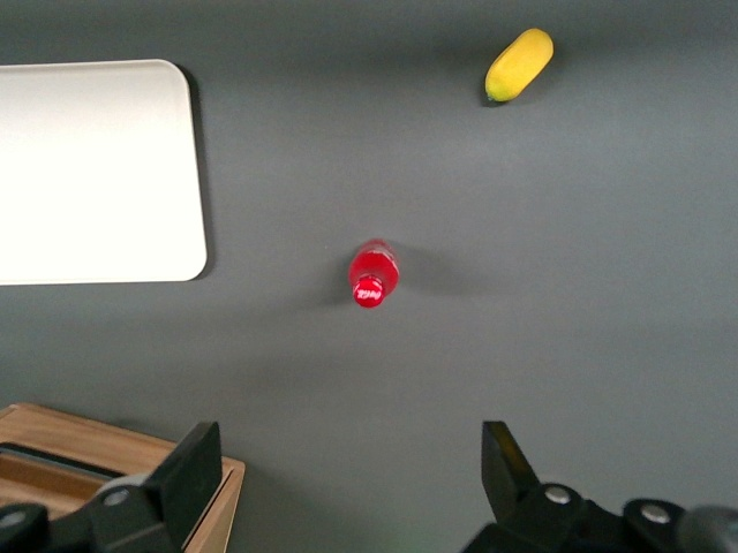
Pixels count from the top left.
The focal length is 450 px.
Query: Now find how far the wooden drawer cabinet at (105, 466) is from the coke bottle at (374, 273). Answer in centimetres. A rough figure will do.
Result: ~43cm
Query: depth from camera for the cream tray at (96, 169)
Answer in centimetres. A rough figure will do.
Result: ~55cm
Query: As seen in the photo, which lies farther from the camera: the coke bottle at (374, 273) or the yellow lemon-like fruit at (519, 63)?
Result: the yellow lemon-like fruit
